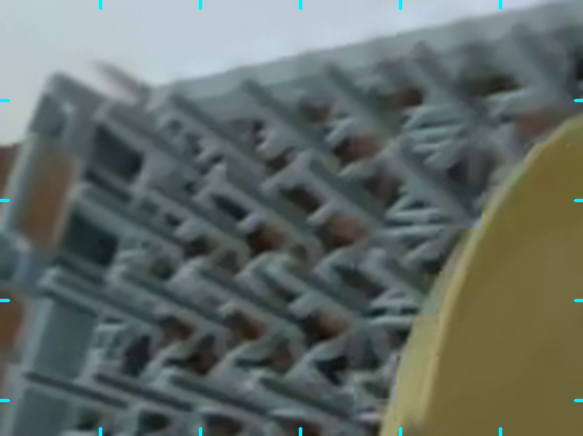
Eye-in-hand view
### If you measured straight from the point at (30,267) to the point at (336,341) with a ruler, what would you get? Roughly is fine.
20 cm

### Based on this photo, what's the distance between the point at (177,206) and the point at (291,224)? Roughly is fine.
9 cm

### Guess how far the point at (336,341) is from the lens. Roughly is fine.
45 cm

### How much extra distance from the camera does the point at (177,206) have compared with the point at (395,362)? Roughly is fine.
13 cm

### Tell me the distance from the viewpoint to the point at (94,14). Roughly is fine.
55 cm

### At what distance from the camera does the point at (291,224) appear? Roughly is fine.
50 cm

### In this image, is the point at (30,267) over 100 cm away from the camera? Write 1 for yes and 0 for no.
0

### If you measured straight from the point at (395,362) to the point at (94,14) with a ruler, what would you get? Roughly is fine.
29 cm

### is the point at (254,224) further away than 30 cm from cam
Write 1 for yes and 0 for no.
1

